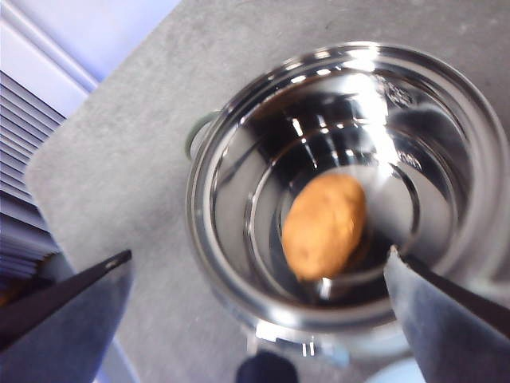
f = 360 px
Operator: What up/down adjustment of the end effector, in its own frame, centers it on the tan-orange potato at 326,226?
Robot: down 2.1 in
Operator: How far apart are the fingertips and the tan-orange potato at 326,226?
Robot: ~6.1 in
